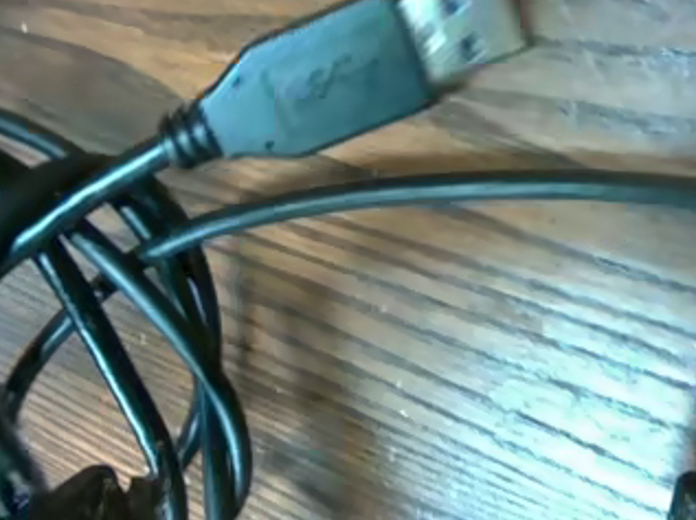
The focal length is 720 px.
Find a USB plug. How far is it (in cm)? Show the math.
Pixel: (350, 62)
Opposite edges: (166, 142), (514, 5)
Apparent size = sqrt((514 - 166)^2 + (142 - 5)^2) = 374 px
True size: about 4.9 cm
Depth = focal length * true size / apparent size = 720 * 4.9 / 374 = 9.4 cm
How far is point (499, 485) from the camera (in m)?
0.12
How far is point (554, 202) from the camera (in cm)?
9.8
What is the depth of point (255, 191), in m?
0.12
